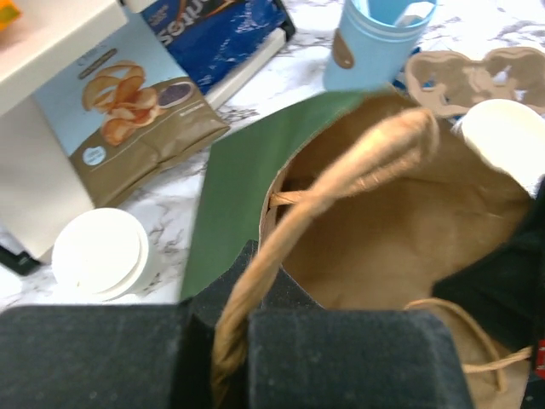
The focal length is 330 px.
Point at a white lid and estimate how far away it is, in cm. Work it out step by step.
Position in the image: (97, 249)
Endpoints: (53, 251), (140, 251)
Span in pixels = 140 − 53 = 87 px
True span ≈ 8.0 cm
Depth = focal length × true span ÷ span in pixels = 330 × 8.0 ÷ 87 = 30.3 cm
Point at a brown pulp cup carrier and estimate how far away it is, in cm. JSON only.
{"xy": [449, 83], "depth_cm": 48.0}
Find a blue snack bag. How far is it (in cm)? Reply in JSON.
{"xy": [210, 36], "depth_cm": 45.1}
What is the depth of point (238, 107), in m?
0.500
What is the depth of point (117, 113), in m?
0.428
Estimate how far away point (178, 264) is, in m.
0.425
